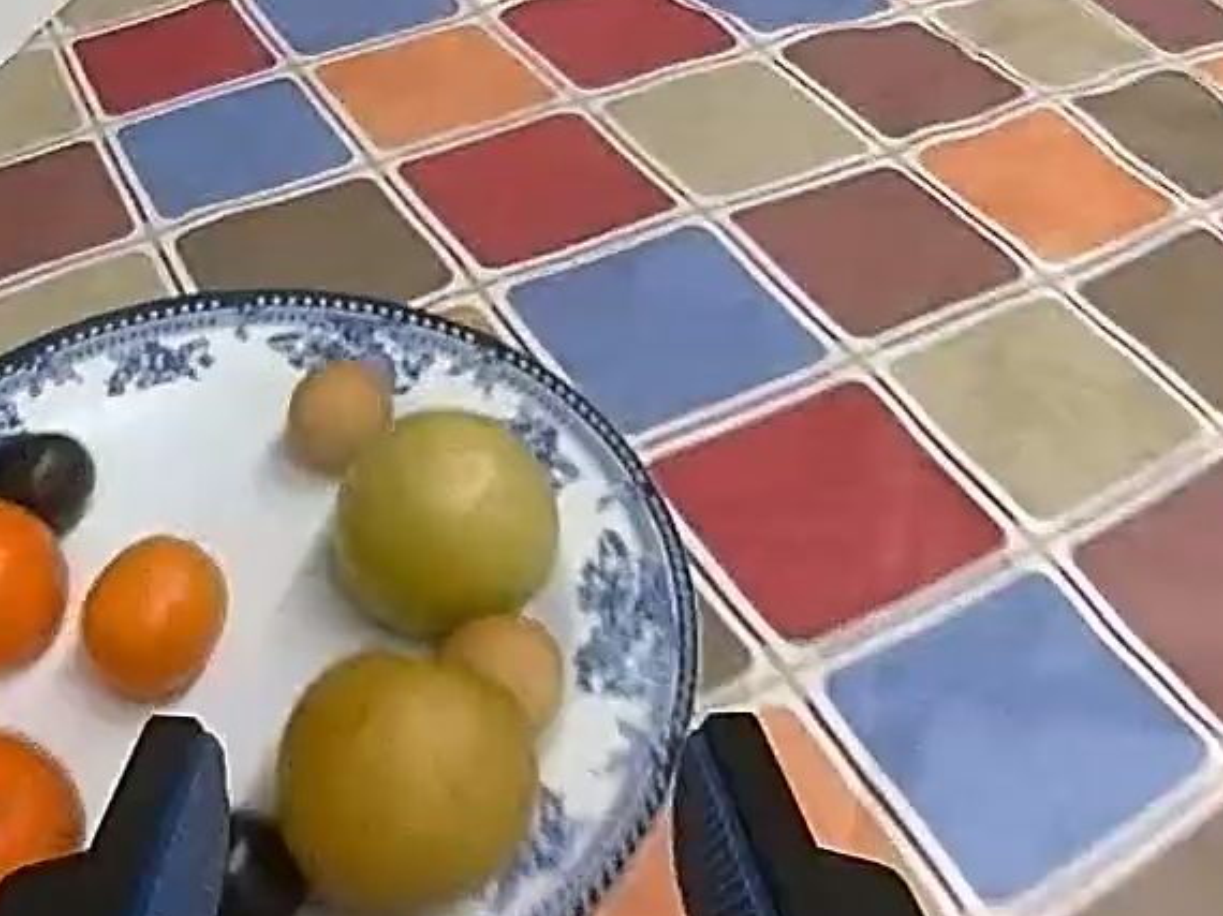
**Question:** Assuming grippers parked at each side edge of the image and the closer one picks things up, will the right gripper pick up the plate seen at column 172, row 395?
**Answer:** No.

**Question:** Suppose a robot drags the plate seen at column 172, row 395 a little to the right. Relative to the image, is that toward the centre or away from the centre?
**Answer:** Toward the centre.

